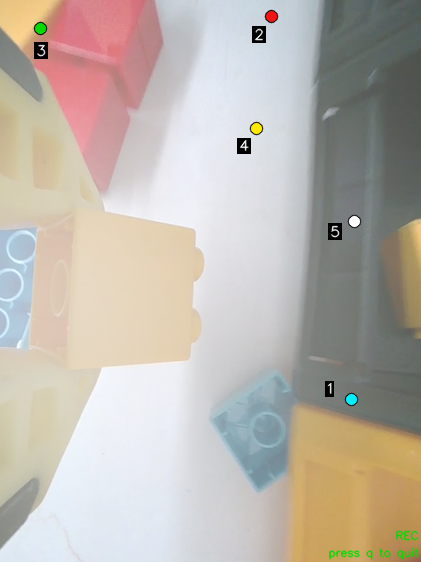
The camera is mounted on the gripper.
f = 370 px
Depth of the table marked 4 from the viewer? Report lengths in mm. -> 172 millimetres
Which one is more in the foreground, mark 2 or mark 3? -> mark 3
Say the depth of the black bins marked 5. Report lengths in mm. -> 126 millimetres
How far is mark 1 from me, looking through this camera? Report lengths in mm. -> 115 millimetres
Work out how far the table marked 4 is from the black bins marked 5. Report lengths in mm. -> 74 millimetres
